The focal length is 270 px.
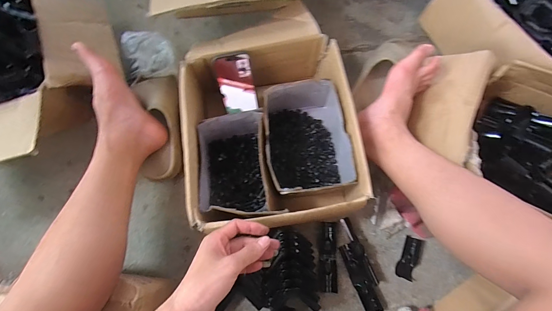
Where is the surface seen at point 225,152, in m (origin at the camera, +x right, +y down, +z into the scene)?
(-0.109, -0.006, 0.578)

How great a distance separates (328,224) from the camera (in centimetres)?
54.4

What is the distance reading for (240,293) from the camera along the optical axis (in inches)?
19.65

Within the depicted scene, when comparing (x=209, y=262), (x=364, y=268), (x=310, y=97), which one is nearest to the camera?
(x=209, y=262)

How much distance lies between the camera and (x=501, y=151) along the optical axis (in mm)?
549

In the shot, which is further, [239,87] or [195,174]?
[239,87]

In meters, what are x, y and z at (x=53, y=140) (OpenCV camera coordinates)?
(-0.464, -0.030, 0.555)

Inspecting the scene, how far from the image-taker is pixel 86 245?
38.7cm

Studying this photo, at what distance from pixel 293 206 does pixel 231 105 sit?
248 mm

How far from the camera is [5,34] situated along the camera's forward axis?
0.47m

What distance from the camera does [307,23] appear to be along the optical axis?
52.7cm

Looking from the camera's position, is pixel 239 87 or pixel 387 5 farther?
pixel 387 5

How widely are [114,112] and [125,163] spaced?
9.6cm

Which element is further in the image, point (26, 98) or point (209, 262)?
point (26, 98)

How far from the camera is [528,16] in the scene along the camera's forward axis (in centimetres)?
56.6

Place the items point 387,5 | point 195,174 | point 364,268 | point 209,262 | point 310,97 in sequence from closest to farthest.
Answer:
point 209,262 → point 195,174 → point 364,268 → point 310,97 → point 387,5

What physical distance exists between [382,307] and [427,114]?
1.236 feet

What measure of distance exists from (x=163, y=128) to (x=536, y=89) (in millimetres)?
765

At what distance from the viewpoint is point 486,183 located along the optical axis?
0.38m

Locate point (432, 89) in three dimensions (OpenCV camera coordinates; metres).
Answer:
(0.318, -0.134, 0.541)

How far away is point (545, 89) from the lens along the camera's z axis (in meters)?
0.53

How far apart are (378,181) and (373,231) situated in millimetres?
103

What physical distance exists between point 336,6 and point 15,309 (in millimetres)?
839
